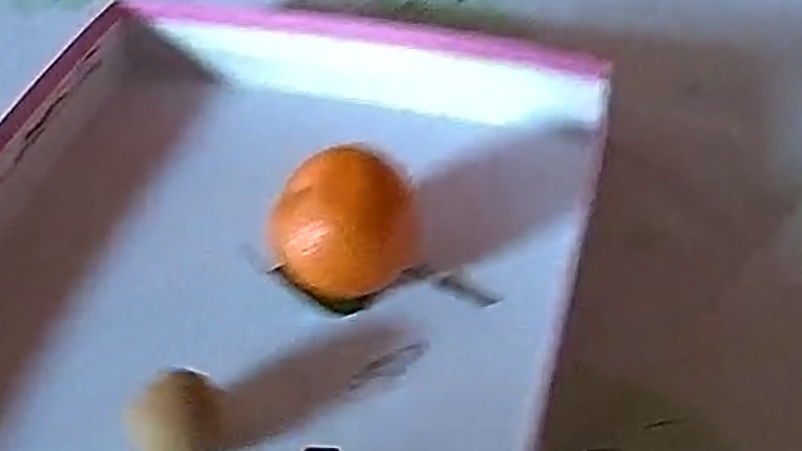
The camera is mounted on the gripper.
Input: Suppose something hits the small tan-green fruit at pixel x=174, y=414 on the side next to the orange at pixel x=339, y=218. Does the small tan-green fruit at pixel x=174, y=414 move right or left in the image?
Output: left
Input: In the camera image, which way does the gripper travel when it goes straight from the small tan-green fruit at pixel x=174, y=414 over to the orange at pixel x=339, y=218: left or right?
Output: right
